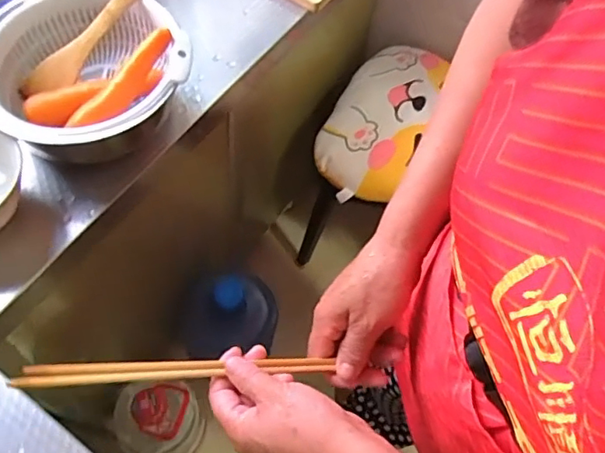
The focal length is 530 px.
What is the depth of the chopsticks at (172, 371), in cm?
39.4
